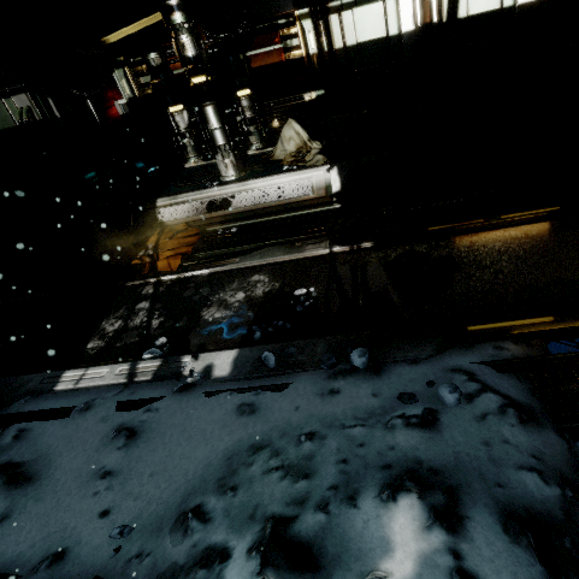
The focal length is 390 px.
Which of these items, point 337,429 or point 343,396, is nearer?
point 337,429

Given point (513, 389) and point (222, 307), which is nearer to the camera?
point (513, 389)

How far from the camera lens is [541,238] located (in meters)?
3.47

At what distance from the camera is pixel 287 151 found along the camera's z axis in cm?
671

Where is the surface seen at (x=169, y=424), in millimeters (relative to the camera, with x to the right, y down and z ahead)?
(-815, 925, 2758)

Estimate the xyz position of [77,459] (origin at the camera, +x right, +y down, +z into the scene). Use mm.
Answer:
(-1383, 1117, 2709)

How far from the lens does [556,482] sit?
5.24ft

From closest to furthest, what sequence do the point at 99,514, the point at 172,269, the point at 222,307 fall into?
the point at 99,514 → the point at 222,307 → the point at 172,269

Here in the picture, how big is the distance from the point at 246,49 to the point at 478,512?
746cm

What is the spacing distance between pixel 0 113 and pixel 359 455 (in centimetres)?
941

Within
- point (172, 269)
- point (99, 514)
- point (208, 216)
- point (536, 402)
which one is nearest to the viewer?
point (536, 402)

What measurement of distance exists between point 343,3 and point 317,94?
1402 millimetres

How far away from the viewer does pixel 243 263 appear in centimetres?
458

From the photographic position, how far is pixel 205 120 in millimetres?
5927

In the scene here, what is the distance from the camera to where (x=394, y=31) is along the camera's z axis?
616cm

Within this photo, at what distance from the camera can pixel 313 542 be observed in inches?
56.7

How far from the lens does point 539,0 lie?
5.59 meters

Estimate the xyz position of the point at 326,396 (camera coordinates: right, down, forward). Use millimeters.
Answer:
(250, 697, 2510)

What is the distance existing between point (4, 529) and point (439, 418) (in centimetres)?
251

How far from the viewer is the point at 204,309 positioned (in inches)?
158

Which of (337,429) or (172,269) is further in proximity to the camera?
(172,269)

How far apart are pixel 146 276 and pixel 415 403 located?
3.80 m

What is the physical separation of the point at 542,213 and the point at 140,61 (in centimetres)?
708
